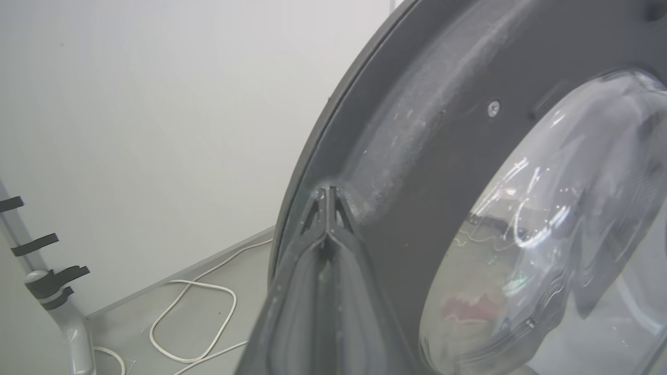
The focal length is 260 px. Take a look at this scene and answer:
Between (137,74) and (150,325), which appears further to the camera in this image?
(150,325)

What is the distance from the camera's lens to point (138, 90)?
511 mm

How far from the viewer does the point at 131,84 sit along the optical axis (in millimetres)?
503

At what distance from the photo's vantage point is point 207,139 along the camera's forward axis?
60.4 cm

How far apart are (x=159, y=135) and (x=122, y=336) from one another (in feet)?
1.791

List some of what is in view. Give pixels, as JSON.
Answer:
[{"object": "grey stand", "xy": [68, 323]}]

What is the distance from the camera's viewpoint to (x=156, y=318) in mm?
698

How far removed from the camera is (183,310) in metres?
0.724

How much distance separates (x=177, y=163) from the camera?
594 millimetres

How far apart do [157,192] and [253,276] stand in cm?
39.2

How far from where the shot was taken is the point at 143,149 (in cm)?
55.2

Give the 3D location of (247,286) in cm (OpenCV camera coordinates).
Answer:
(-25.6, 32.8, 78.7)

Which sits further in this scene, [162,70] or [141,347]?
[141,347]

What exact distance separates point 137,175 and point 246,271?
438mm

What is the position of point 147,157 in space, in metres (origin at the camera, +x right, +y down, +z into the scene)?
(-0.408, -0.052, 0.561)

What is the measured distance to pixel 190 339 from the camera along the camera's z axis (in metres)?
0.649

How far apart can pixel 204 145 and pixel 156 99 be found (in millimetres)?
134
